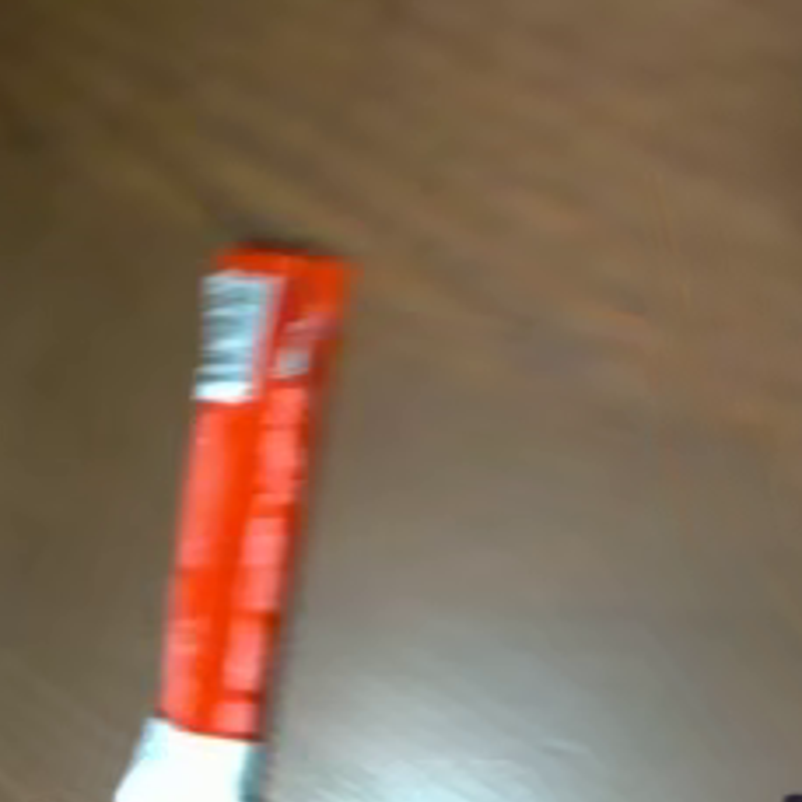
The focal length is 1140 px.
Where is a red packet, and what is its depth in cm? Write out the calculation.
Position in the image: (274, 288)
Endpoints: (176, 545), (287, 564)
Apparent span = √((287 − 176)² + (564 − 545)²) = 113 px
Real span ≈ 2.9 cm
Depth = focal length × real span ÷ apparent span = 1140 × 2.9 ÷ 113 = 29.3 cm
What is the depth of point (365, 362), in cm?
28.9
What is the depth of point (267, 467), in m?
0.286
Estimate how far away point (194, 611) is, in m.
0.288
